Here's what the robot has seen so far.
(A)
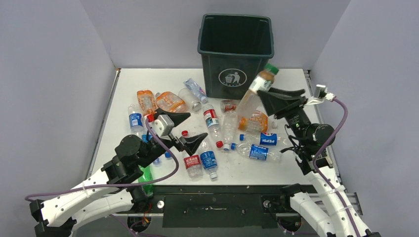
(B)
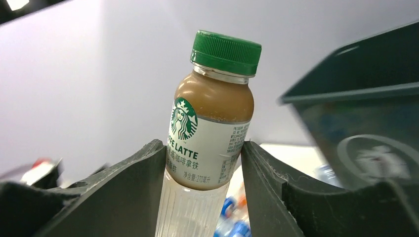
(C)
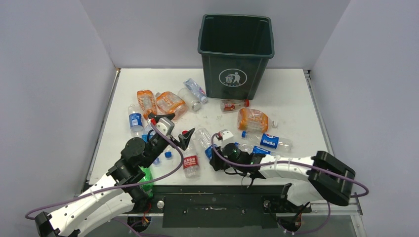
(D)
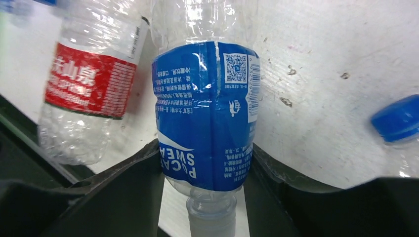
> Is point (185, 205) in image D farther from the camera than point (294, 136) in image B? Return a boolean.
false
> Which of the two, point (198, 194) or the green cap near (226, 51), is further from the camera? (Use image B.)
point (198, 194)
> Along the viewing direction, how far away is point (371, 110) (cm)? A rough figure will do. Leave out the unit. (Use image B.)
32
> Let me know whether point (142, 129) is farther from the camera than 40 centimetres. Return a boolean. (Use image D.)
false
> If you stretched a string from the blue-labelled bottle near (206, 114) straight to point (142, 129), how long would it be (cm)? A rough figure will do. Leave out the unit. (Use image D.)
13
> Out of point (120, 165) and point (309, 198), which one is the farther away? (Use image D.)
point (120, 165)
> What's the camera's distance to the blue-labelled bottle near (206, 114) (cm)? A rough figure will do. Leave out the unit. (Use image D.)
9
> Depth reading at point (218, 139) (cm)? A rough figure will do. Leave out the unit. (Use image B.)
11
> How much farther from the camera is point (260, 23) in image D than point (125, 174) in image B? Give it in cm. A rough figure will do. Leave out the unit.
8
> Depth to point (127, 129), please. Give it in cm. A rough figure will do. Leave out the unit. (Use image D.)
21
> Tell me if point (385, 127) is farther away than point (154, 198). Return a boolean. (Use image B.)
true
